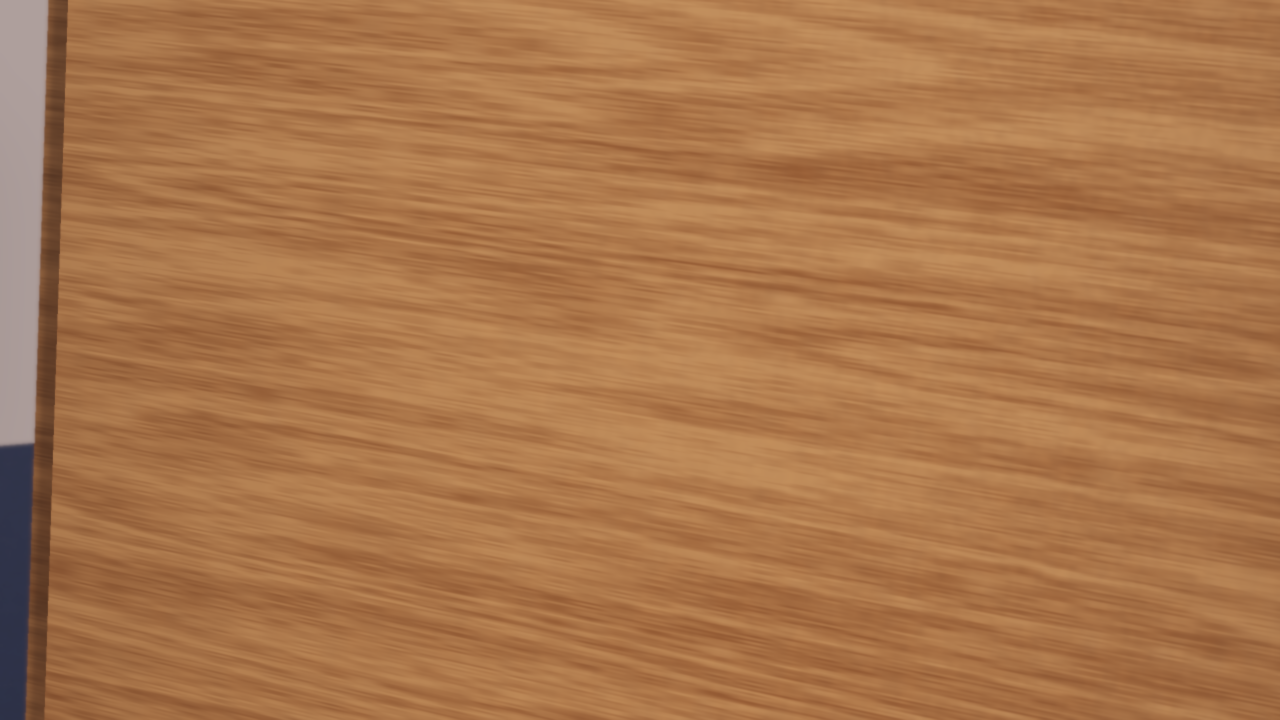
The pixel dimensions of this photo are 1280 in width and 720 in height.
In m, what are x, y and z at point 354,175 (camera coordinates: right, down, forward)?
(-0.046, -0.030, 0.353)

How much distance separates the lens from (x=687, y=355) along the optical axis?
1.097 ft

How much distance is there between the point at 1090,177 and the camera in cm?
30.7

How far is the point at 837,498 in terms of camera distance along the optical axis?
328mm

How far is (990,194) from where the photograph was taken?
1.026 ft

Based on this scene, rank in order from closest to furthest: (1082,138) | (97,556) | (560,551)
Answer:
(1082,138)
(560,551)
(97,556)

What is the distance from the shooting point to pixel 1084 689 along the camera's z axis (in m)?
0.317

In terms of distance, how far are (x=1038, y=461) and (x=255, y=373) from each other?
13.1 cm

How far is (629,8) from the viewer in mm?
330

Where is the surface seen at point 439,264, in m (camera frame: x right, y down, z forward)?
(-0.032, -0.015, 0.349)

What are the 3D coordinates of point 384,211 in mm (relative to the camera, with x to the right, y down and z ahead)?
(-41, -24, 352)

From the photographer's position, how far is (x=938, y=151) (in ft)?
1.033

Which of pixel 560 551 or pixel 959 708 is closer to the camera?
pixel 959 708

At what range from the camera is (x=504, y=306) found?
0.345 metres

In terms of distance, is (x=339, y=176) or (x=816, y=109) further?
(x=339, y=176)

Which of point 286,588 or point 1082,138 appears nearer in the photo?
point 1082,138

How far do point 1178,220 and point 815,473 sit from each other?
0.065m

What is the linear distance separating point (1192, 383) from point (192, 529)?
17.0 centimetres

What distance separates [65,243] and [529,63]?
9.4 centimetres

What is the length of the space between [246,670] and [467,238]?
8.7 cm

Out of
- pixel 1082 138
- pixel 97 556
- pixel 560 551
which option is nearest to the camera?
pixel 1082 138

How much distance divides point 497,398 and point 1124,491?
0.099 meters

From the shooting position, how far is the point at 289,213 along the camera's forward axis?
14.12 inches
